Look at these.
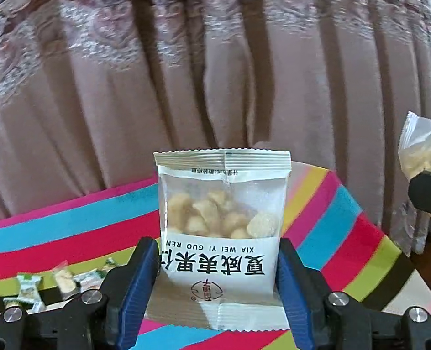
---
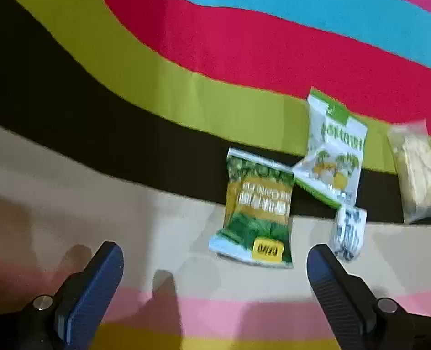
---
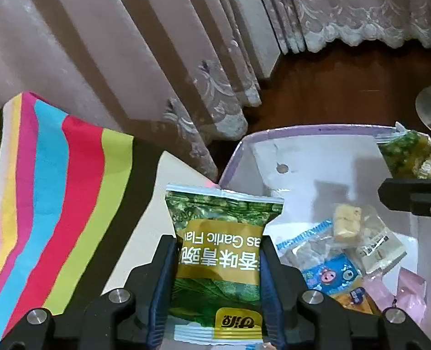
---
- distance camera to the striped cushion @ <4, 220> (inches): 16.1
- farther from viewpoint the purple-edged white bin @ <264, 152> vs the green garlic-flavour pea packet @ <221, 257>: purple-edged white bin
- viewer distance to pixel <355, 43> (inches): 48.7
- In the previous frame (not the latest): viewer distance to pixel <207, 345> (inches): 5.1
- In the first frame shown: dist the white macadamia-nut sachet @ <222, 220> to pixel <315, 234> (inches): 17.6
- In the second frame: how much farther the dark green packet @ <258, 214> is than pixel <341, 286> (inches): 3.6
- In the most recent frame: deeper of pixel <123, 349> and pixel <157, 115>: pixel <157, 115>
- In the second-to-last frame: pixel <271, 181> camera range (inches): 7.3
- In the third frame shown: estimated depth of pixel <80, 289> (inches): 10.2
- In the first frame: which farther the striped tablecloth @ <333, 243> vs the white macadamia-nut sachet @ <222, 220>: striped tablecloth
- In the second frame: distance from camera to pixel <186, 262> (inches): 6.2
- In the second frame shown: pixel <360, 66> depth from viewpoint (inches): 8.9
